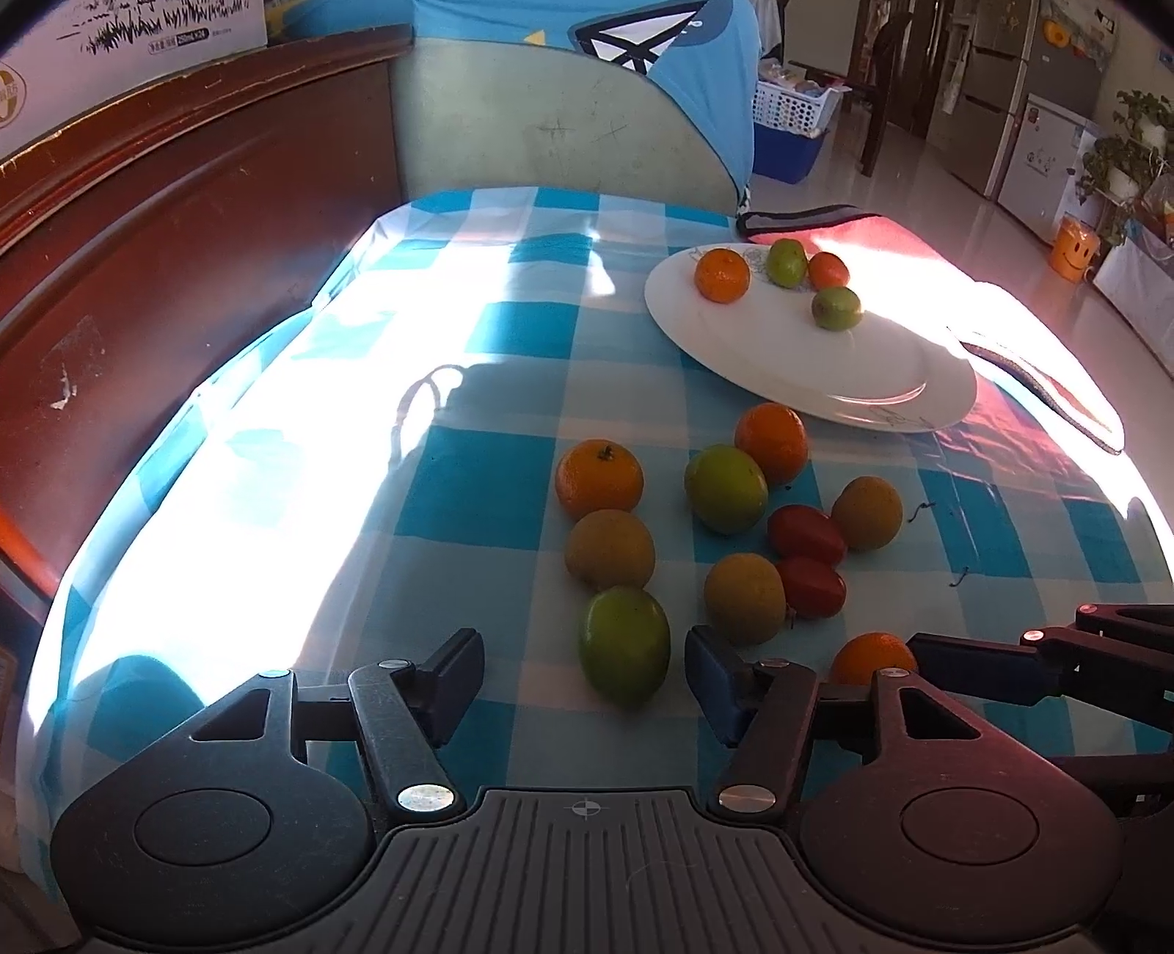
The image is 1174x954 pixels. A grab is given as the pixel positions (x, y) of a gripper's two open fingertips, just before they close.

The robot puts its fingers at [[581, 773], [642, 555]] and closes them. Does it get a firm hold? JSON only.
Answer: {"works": true}

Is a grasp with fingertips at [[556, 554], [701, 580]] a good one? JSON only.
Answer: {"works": false, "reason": "misses"}

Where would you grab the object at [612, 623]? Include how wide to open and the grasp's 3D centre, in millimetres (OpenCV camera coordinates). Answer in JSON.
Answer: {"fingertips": [[542, 640], [701, 671]], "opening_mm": 50, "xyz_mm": [10, 46, 163]}

